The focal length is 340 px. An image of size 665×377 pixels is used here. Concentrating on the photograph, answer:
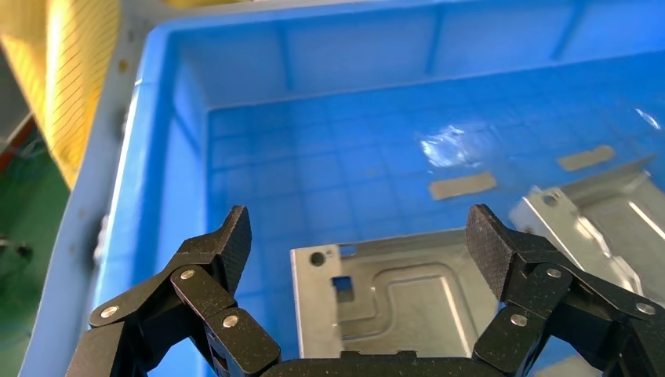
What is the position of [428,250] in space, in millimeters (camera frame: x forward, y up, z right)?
(214, -37, 60)

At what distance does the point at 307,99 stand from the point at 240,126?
0.063 metres

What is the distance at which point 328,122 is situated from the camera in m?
0.286

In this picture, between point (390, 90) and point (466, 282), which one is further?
point (390, 90)

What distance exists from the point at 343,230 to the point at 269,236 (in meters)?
0.050

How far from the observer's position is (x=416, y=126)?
0.921 feet

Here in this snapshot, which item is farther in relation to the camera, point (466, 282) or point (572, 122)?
point (572, 122)

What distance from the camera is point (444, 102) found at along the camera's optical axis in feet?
0.969

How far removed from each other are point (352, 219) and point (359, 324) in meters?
0.071

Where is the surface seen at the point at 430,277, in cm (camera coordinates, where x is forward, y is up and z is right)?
(20.7, -5.1, 5.9)

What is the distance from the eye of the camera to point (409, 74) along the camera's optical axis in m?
0.300

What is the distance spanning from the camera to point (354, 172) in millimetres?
258

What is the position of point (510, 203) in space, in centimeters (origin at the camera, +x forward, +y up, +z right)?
(24.0, -0.8, 12.5)

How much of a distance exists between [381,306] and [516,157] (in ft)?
0.526

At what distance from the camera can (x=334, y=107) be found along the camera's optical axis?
0.294m

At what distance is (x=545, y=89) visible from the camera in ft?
0.988

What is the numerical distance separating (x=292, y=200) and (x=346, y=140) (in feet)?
0.224

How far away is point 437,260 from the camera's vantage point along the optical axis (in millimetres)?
212

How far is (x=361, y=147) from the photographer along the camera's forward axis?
270 millimetres

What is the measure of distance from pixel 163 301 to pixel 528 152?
0.878 ft
